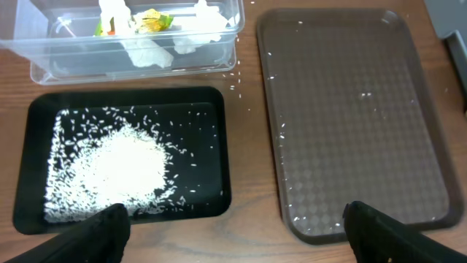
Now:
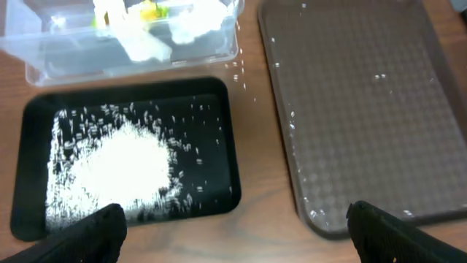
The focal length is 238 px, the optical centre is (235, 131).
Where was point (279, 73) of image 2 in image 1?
[273, 86]
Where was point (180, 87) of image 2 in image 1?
[179, 94]
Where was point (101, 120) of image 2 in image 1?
[101, 121]
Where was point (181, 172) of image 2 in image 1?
[176, 175]
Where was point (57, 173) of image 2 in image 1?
[57, 170]
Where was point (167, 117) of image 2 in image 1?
[165, 123]
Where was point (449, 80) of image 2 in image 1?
[428, 102]
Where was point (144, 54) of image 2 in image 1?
[146, 61]
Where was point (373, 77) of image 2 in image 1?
[359, 95]
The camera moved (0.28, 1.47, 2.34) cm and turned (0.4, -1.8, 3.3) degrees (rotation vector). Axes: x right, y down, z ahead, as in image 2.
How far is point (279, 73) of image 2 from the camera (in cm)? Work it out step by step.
Same point in image 1: (273, 86)
Lens distortion: small
With the camera's turn undone = (273, 86) rotated by (-0.4, 1.8, -3.3) degrees = (278, 85)
Disparity in y = 85 - 73 = 12 px
Pixels from centre = 85 - 131 = -46 px
Depth = (focal length × move down - pixels from centre × move ahead) / disparity = (238 × 1.47 - (-46) × 2.34) / 12 = (349.86 - (-107.64)) / 12 = 457.5 / 12 = 38.1 cm
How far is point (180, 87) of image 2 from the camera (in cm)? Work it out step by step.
Same point in image 1: (179, 94)
Lens distortion: small
With the camera's turn undone = (179, 94) rotated by (-0.4, 1.8, -3.3) degrees = (185, 99)
Disparity in y = 99 - 87 = 12 px
Pixels from centre = 99 - 131 = -32 px
Depth = (focal length × move down - pixels from centre × move ahead) / disparity = (238 × 1.47 - (-32) × 2.34) / 12 = (349.86 - (-74.88)) / 12 = 424.74 / 12 = 35.4 cm
